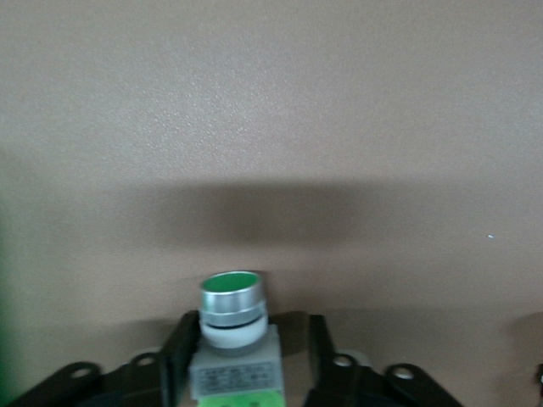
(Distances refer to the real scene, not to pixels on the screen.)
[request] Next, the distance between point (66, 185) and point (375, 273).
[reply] 14.9 centimeters.
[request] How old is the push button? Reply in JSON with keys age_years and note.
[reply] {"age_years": null, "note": "can't tell the button's age from a photo"}
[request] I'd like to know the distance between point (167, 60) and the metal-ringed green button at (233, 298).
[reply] 10.5 centimeters.
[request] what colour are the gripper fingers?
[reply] black
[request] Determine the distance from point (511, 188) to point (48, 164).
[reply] 21.6 centimeters.
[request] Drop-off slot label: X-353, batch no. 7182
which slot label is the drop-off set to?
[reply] X-353
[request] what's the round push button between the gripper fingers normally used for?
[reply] starting or triggering a machine
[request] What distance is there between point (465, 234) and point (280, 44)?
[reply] 12.6 centimeters.
